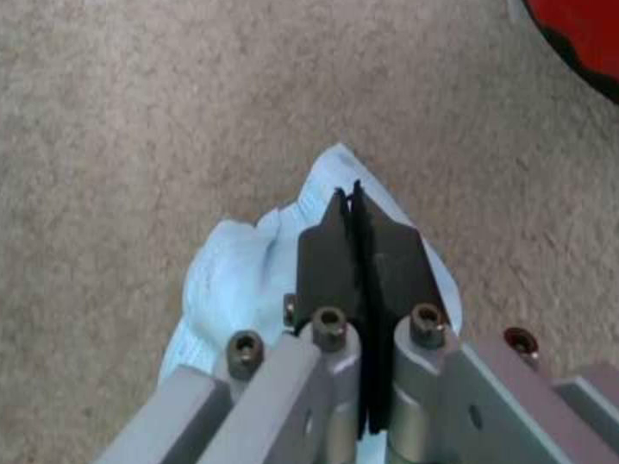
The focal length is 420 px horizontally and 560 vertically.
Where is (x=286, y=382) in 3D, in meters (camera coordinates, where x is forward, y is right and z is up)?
(0.074, -0.004, -0.020)

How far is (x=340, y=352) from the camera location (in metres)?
0.089

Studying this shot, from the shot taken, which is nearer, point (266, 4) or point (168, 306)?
point (168, 306)

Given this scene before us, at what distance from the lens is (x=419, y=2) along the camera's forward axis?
223 mm

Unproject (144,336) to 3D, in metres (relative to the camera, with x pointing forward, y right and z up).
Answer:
(0.175, -0.068, -0.033)

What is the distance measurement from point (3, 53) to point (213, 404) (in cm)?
24.2

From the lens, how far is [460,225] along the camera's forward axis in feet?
0.590

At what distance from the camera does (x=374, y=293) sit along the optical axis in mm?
102

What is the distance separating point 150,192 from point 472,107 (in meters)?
0.156

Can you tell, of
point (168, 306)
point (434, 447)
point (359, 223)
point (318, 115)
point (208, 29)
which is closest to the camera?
point (434, 447)

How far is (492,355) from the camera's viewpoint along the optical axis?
0.077m

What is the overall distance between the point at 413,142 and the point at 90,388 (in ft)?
0.522

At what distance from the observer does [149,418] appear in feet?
0.230

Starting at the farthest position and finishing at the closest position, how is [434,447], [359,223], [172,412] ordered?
[359,223]
[434,447]
[172,412]

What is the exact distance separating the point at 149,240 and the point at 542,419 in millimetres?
166

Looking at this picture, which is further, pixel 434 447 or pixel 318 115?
pixel 318 115

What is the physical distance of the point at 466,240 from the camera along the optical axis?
0.178 metres

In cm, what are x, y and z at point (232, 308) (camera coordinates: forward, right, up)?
(13.7, -2.5, -1.9)

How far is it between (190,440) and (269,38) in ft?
0.603

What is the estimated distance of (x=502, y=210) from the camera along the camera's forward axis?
0.181 metres

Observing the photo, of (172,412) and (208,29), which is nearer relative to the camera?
(172,412)

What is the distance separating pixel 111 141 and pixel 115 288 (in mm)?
59

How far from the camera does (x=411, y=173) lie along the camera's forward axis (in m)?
0.190
